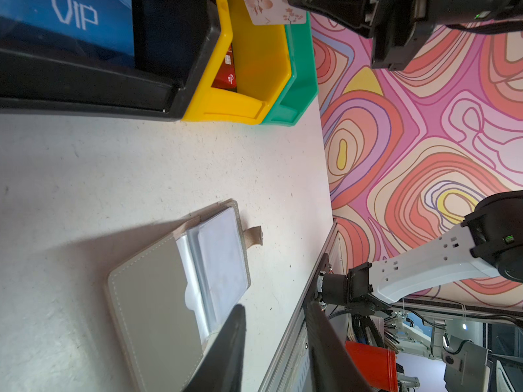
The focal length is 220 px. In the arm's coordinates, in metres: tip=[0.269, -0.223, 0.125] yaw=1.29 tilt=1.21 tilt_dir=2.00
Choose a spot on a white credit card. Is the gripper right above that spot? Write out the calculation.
White credit card: pixel (269, 13)
Going straight down, the gripper lands at: (132, 294)
Gap right in the image ≈ 0.057 m
Gap up in the image ≈ 0.220 m
Image right, in the arm's axes = (cos(yaw), sin(yaw)) = (cos(1.29), sin(1.29)) = (0.277, 0.961)
Image up, in the arm's axes = (-sin(yaw), cos(yaw)) = (-0.961, 0.277)
Move = gap right * image right + gap up * image up = 0.057 * (0.277, 0.961) + 0.220 * (-0.961, 0.277) = (-0.196, 0.116) m
New position = tip + move = (0.269, -0.223) + (-0.196, 0.116) = (0.073, -0.107) m
Distance to move = sqrt((-0.196)^2 + 0.116^2) = 0.228 m
Lined up (within 0.02 m)? 0.228 >= 0.02, so no
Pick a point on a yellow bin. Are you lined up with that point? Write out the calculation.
Yellow bin: pixel (260, 43)
Going straight down, the gripper lands at: (132, 294)
Gap right in the image ≈ 0.087 m
Gap up in the image ≈ 0.226 m
Image right, in the arm's axes = (cos(yaw), sin(yaw)) = (cos(1.29), sin(1.29)) = (0.277, 0.961)
Image up, in the arm's axes = (-sin(yaw), cos(yaw)) = (-0.961, 0.277)
Move = gap right * image right + gap up * image up = 0.087 * (0.277, 0.961) + 0.226 * (-0.961, 0.277) = (-0.193, 0.146) m
New position = tip + move = (0.269, -0.223) + (-0.193, 0.146) = (0.076, -0.077) m
Distance to move = sqrt((-0.193)^2 + 0.146^2) = 0.242 m
Lined up (within 0.02 m)? 0.242 >= 0.02, so no
